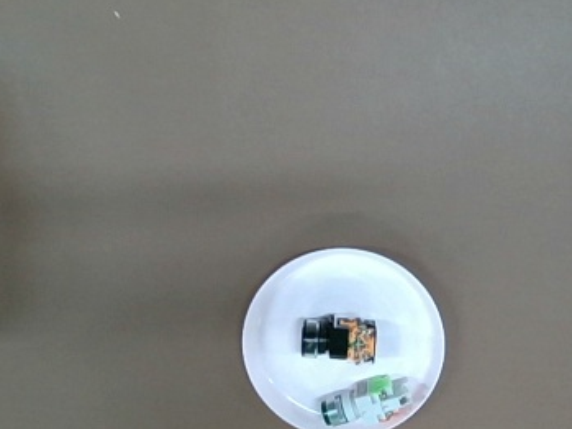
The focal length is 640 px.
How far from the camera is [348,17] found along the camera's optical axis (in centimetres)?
54.2

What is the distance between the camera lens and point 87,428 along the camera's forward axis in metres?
0.64

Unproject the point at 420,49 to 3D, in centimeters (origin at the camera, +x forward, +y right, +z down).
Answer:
(53.8, 11.5, -14.0)

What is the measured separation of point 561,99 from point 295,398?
0.36m

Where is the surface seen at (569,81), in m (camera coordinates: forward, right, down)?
(0.523, 0.242, -0.115)

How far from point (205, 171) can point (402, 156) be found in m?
0.17

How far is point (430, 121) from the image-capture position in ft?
1.79

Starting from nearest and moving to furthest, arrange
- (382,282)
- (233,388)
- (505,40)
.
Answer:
1. (505,40)
2. (382,282)
3. (233,388)

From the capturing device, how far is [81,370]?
0.63 meters

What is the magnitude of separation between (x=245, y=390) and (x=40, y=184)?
0.27 m

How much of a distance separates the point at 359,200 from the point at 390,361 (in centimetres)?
15.4

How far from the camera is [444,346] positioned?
56.4 cm

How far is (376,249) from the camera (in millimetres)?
572

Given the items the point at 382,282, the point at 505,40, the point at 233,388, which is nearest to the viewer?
the point at 505,40

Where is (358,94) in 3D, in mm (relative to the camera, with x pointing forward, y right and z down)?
(552, 63, -104)

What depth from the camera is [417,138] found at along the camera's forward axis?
0.55 metres

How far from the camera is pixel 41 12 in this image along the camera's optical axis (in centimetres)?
58.0

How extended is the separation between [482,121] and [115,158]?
326 millimetres

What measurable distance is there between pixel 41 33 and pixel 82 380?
320mm

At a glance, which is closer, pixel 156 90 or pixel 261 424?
pixel 156 90

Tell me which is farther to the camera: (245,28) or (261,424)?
(261,424)

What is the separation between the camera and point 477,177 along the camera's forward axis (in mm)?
547

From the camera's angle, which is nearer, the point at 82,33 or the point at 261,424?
the point at 82,33
